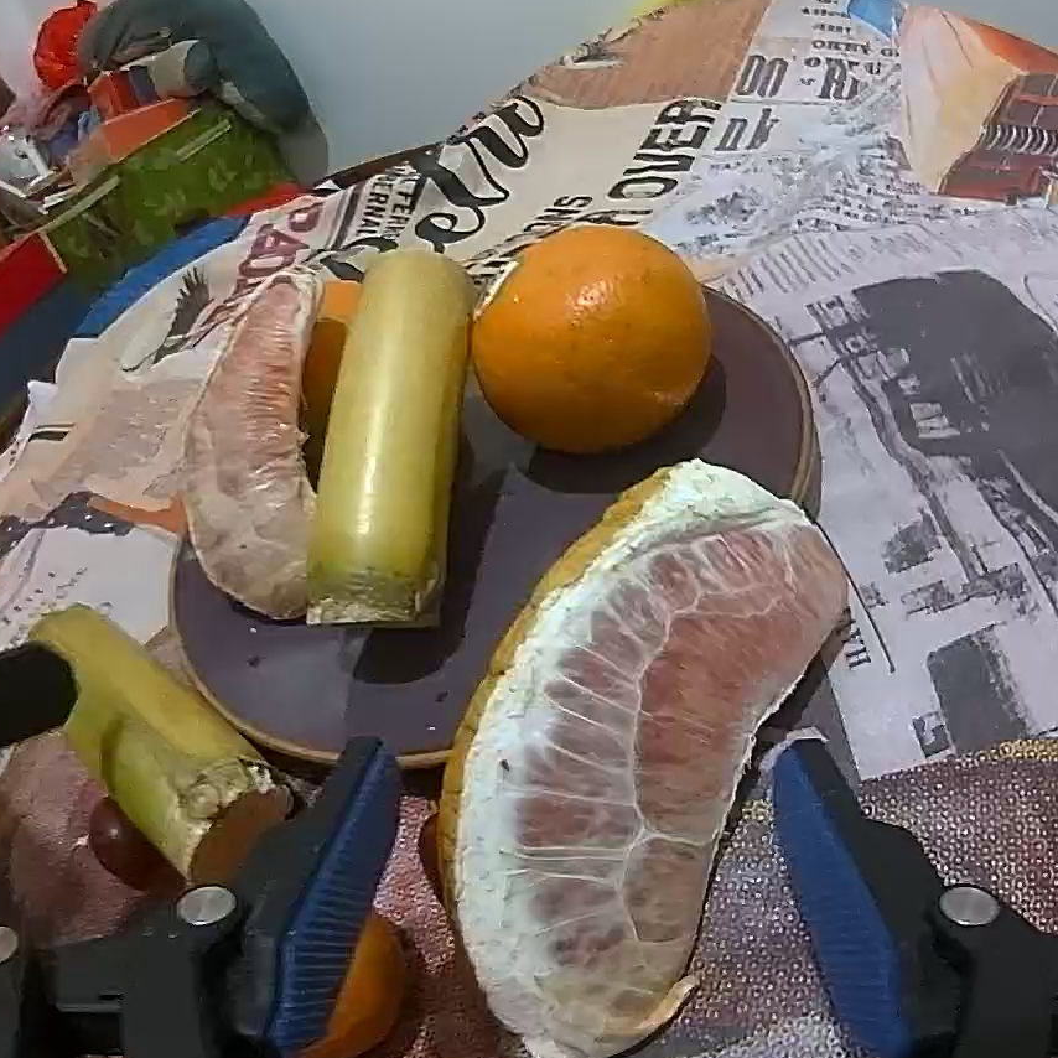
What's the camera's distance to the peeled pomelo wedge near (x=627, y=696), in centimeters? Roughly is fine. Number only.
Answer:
13
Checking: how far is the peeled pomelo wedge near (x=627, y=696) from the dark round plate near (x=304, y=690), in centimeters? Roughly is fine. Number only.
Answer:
10
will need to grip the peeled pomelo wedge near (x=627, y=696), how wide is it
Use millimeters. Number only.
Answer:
50
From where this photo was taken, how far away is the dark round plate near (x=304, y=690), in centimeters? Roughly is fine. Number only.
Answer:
18
